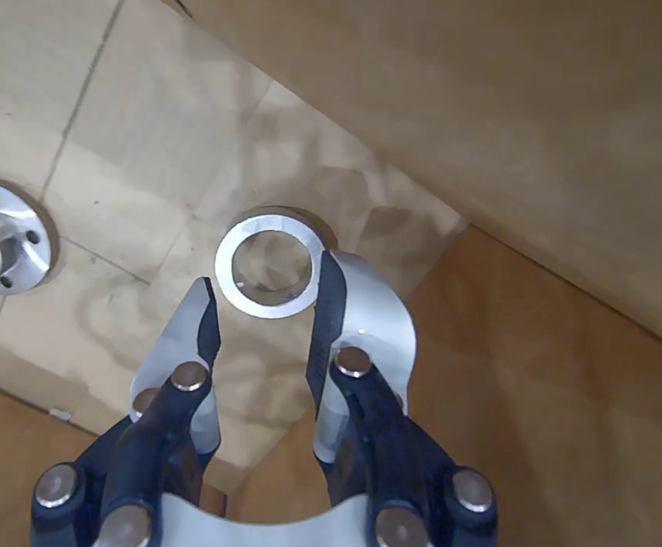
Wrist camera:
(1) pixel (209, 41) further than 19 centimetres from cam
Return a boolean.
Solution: False
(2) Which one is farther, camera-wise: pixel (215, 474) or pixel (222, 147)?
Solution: pixel (215, 474)
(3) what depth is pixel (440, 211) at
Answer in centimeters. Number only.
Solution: 17.6
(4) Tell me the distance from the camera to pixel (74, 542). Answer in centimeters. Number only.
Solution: 5.5
